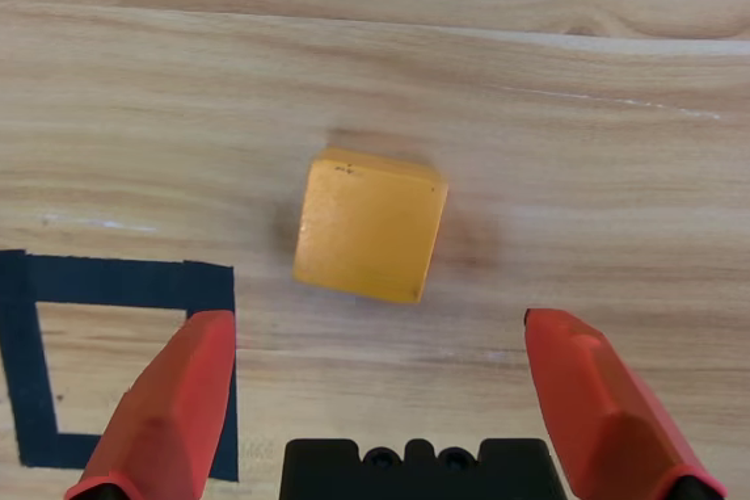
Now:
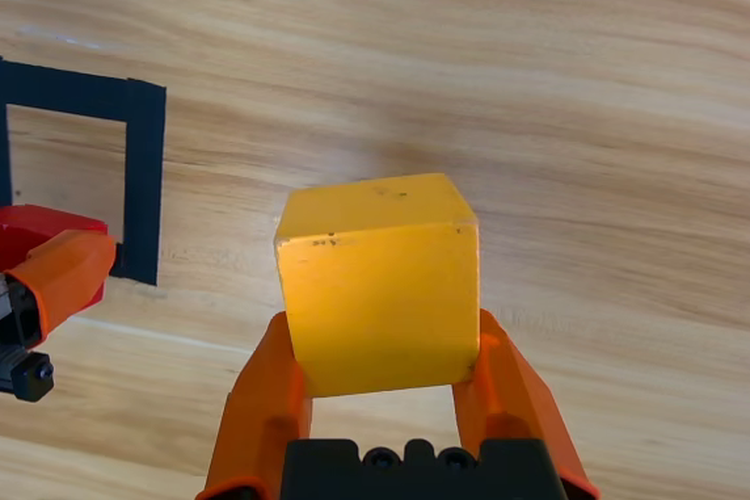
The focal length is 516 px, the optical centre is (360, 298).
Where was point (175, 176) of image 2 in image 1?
[252, 364]
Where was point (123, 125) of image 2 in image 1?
[182, 313]
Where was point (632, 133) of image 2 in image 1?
out of view
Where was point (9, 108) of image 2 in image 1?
[40, 306]
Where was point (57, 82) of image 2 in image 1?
[95, 272]
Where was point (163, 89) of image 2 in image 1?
[229, 270]
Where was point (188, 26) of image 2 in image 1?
[256, 195]
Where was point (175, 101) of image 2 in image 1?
[245, 282]
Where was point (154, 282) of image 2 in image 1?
[235, 479]
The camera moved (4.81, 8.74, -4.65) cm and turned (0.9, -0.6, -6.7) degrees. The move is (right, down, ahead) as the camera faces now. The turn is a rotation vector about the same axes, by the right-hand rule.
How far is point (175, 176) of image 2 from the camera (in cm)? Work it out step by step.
Match in image 1: (252, 364)
Lens distortion: small
Without the rotation = (252, 364) rotated by (-0.9, 0.6, 6.7) degrees = (250, 359)
Disparity in y = 359 - 176 = 183 px
Pixels from centre = 359 - 298 = 61 px
Depth = (focal length * move down - pixels from centre * move ahead) / disparity = (516 * 8.74 - 61 * (-4.65)) / 183 = (4509.84 - (-283.65)) / 183 = 4793.49 / 183 = 26.2 cm
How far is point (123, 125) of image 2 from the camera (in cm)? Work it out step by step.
Match in image 1: (182, 313)
Lens distortion: small
Without the rotation = (182, 313) rotated by (-0.9, 0.6, 6.7) degrees = (187, 301)
Disparity in y = 301 - 125 = 176 px
Pixels from centre = 301 - 298 = 3 px
Depth = (focal length * move down - pixels from centre * move ahead) / disparity = (516 * 8.74 - 3 * (-4.65)) / 176 = (4509.84 - (-13.95)) / 176 = 4523.79 / 176 = 25.7 cm
